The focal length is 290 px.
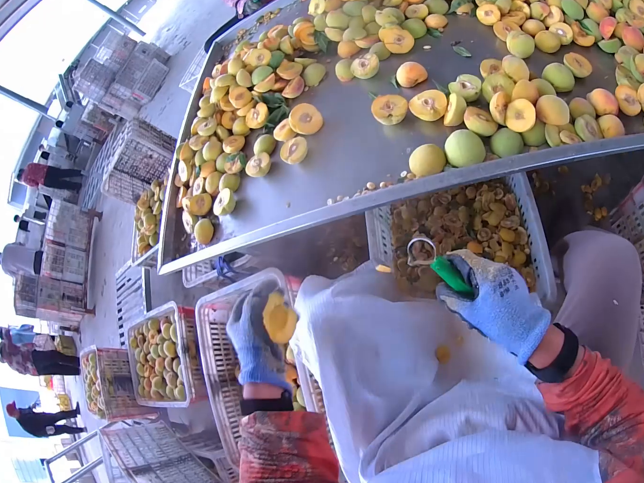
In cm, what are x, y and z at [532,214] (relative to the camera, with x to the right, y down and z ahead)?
(41.0, -6.0, 46.1)

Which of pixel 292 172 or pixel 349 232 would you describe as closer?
pixel 292 172

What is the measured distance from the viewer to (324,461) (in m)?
0.29

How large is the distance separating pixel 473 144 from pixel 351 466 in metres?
0.54

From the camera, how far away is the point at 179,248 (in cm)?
78.2

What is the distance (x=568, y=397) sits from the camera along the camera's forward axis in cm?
17.7

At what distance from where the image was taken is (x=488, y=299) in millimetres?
241

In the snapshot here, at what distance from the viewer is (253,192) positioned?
2.191 feet

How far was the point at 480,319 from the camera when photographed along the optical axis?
0.809ft

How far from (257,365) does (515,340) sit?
28.6cm

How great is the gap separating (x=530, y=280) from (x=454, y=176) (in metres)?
0.34

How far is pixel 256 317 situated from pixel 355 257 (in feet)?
1.99

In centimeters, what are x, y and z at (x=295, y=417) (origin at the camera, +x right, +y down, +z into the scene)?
(-4.0, 21.9, 31.8)

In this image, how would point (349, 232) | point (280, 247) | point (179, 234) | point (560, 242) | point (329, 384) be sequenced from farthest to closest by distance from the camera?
point (280, 247) → point (349, 232) → point (179, 234) → point (560, 242) → point (329, 384)

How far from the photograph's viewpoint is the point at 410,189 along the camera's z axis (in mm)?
402

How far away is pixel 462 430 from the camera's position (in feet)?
0.83

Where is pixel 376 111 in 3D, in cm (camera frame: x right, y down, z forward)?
(9.5, -24.2, 49.3)

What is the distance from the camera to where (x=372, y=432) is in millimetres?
362

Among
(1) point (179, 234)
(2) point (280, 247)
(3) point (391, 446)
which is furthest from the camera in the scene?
(2) point (280, 247)

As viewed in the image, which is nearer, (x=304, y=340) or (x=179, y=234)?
(x=304, y=340)

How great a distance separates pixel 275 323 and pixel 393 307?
19.0 cm

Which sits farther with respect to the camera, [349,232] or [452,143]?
[349,232]

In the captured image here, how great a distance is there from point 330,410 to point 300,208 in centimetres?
36.7
